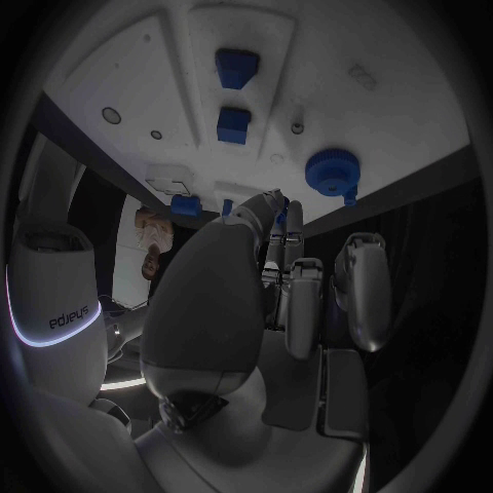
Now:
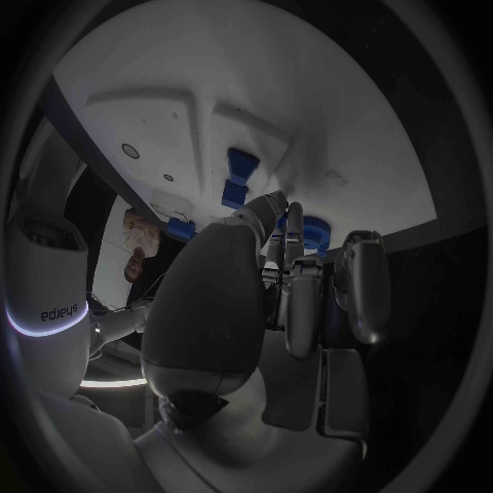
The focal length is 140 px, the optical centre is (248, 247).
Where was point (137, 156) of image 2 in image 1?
[118, 119]
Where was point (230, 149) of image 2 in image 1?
[218, 52]
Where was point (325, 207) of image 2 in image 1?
[351, 130]
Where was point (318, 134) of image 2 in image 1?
[329, 10]
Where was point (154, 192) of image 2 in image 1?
[149, 167]
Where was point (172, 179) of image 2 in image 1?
[160, 135]
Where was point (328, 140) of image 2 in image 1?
[343, 17]
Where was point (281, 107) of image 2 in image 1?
out of view
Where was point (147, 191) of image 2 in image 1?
[142, 170]
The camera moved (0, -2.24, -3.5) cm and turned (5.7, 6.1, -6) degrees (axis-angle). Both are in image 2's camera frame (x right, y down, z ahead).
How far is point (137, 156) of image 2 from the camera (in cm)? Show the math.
In image 1: (118, 119)
Lens distortion: too large to triangulate
Depth by eye ≈ 10.4 cm
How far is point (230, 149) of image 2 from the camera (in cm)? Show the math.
In image 1: (218, 52)
Lens distortion: too large to triangulate
Depth by eye ≈ 8.3 cm
